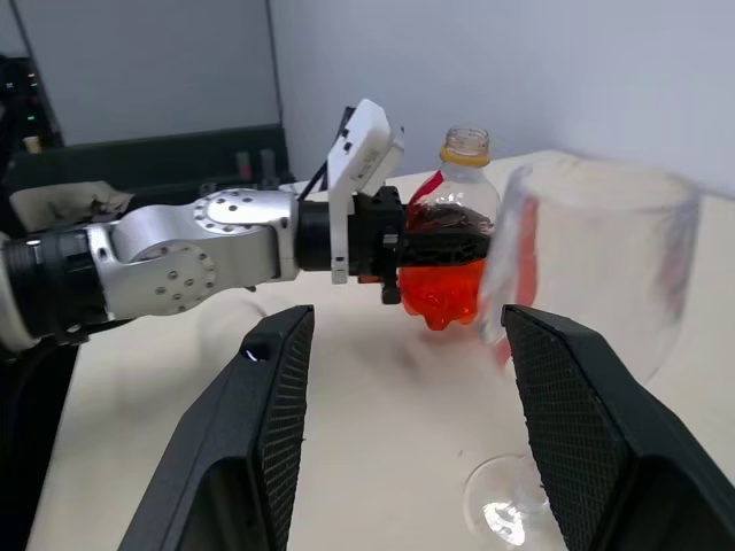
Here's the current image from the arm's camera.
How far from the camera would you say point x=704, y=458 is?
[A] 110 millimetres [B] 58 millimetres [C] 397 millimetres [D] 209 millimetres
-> B
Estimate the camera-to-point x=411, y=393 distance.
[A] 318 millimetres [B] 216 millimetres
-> A
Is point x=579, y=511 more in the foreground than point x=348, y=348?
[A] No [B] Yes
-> B
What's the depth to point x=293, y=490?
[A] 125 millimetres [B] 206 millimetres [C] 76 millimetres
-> C
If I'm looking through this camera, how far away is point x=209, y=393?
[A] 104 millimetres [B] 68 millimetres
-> B
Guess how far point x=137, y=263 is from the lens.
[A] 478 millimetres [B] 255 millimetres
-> B
